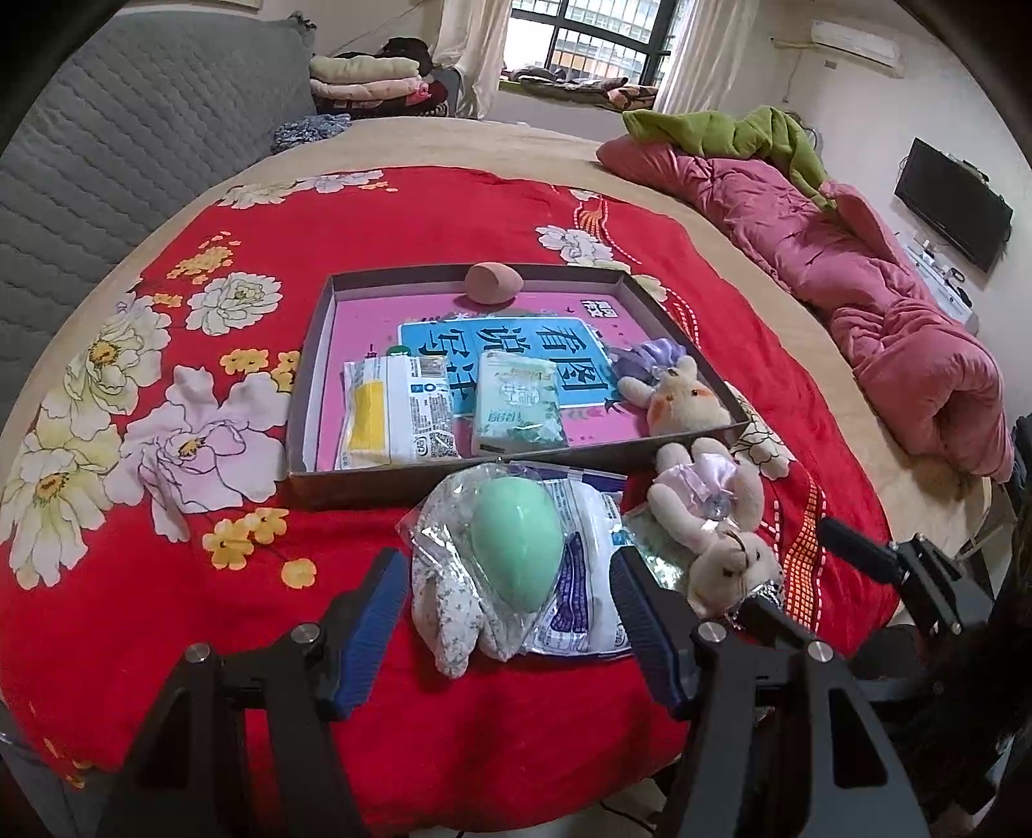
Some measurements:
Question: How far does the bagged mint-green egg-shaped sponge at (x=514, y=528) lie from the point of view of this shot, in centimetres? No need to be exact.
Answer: 16 cm

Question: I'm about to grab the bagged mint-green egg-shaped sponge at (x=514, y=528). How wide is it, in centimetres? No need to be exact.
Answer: 4 cm

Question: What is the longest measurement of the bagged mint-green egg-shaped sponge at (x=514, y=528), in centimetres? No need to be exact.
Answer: 6 cm

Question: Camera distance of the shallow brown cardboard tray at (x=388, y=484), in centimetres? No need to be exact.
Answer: 19 cm

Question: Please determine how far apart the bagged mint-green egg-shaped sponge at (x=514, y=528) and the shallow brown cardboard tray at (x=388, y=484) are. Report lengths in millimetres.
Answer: 73 mm

